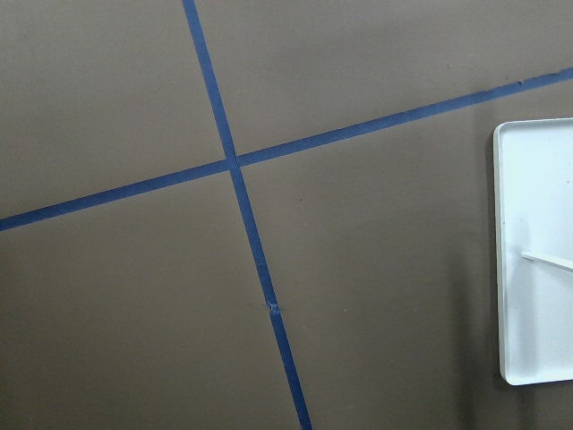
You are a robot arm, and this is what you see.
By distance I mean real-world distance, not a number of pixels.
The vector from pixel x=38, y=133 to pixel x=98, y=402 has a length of 24.5 centimetres.
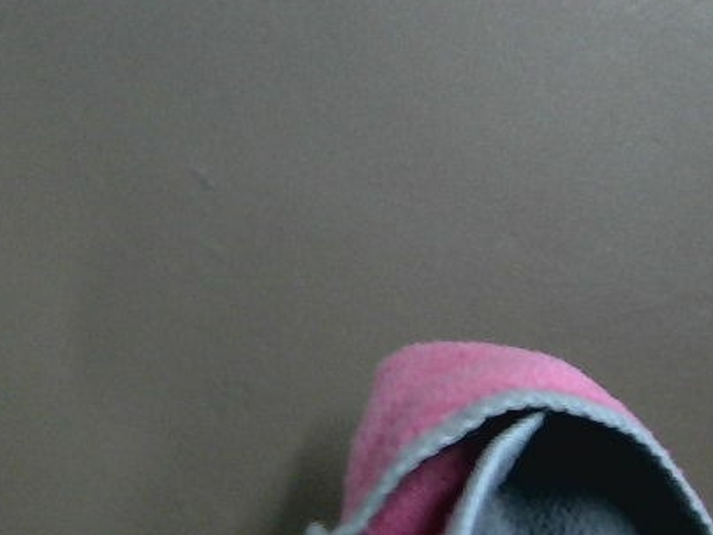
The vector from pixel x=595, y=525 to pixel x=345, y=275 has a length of 10.7 centimetres.
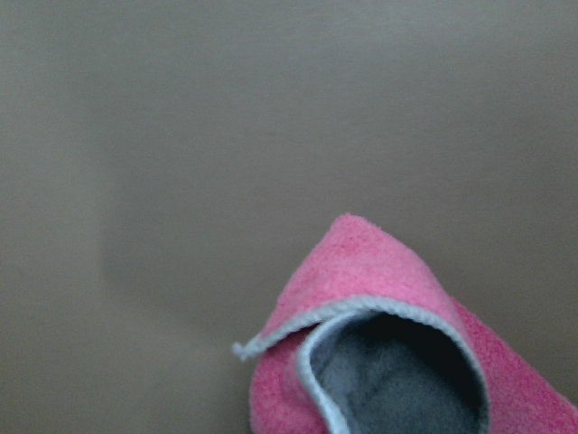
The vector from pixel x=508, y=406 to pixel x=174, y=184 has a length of 15.5 centimetres.
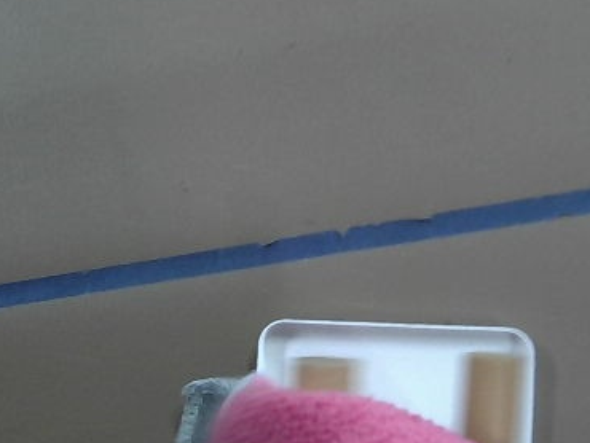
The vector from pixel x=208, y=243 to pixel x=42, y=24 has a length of 11.8 centimetres.
